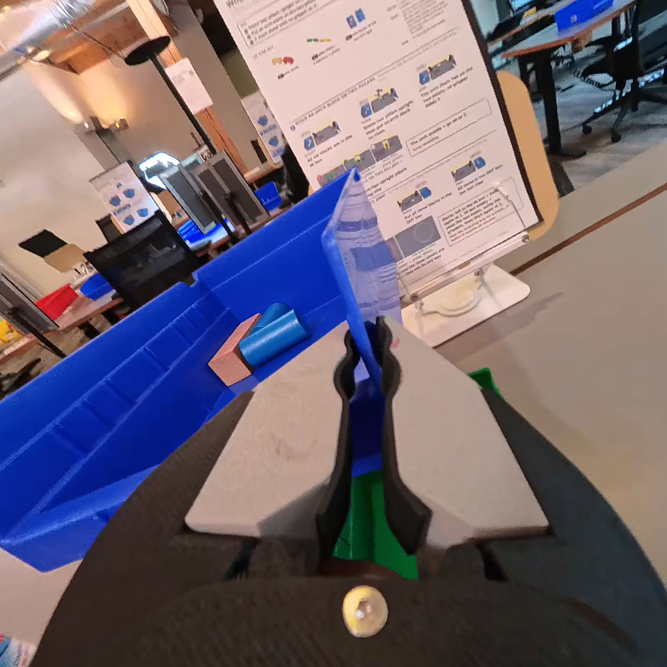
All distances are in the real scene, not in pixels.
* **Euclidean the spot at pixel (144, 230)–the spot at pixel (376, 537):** 210.6 centimeters
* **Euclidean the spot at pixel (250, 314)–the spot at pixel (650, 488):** 44.3 centimeters
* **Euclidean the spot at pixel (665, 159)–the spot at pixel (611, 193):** 14.1 centimeters
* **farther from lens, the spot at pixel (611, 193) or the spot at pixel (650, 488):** the spot at pixel (611, 193)
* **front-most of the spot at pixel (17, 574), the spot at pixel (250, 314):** the spot at pixel (250, 314)
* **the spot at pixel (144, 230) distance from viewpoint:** 209.8 centimeters
